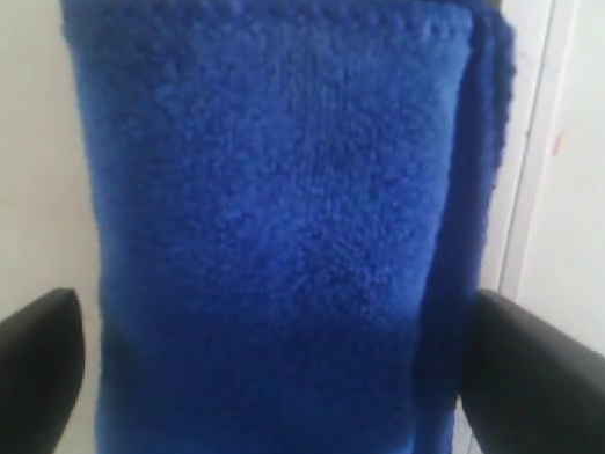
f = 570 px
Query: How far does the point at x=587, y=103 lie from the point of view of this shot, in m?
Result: Around 0.119 m.
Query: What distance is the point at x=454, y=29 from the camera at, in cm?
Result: About 8.7 cm from the camera.
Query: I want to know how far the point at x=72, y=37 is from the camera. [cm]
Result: Depth: 8.6 cm.
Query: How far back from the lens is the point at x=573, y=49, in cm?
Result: It's roughly 11.5 cm from the lens.
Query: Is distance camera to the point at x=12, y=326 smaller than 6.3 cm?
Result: No.
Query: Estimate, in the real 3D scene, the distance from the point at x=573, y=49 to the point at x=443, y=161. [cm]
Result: The distance is about 4.4 cm.
